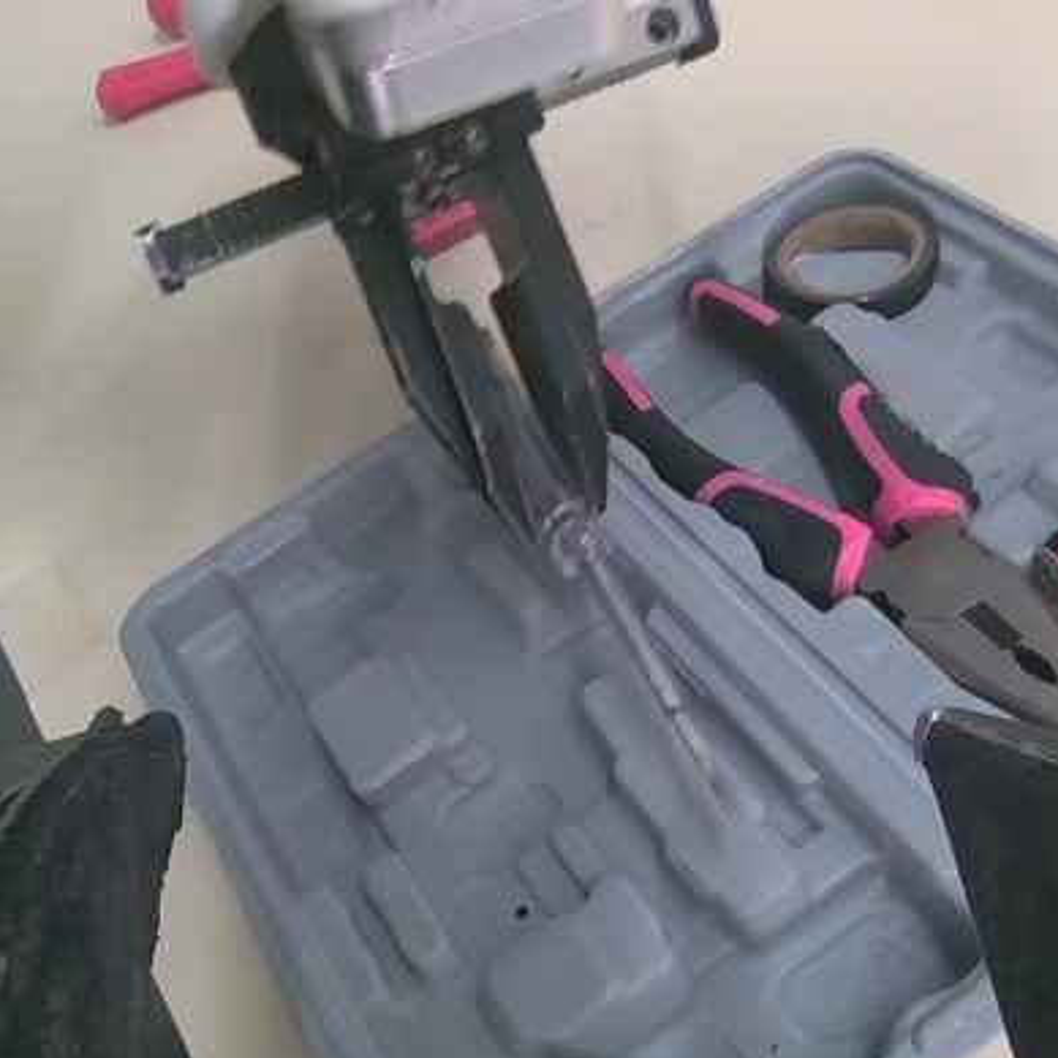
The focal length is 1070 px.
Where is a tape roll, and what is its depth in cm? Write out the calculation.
Location: (852, 229)
Endpoints: (764, 264), (935, 259)
Span in the image = sqrt((935 - 764)**2 + (264 - 259)**2) = 171 px
Actual span ~ 4.4 cm
Distance from the camera = focal length * actual span / span in the image = 1070 * 4.4 / 171 = 27.5 cm
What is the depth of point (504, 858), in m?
0.229
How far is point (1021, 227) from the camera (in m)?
0.271
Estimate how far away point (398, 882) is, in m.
0.229
